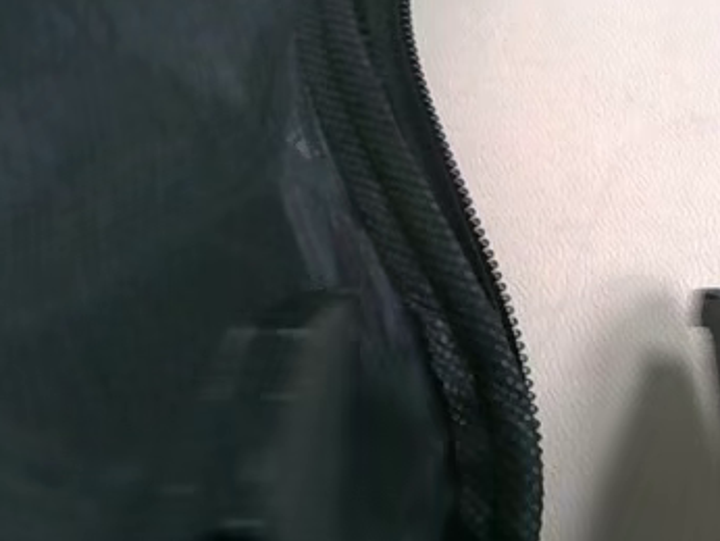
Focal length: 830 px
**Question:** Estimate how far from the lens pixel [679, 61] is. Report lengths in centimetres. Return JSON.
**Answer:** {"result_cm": 12.8}

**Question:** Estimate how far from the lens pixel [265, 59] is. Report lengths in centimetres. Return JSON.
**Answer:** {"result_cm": 13.4}

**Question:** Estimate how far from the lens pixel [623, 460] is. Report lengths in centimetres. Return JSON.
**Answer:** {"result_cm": 10.5}

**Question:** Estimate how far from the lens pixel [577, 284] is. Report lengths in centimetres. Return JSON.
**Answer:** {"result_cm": 11.6}

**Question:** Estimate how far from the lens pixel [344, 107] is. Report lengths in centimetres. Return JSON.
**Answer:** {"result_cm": 11.8}

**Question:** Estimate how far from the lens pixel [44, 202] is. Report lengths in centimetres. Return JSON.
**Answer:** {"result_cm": 14.1}

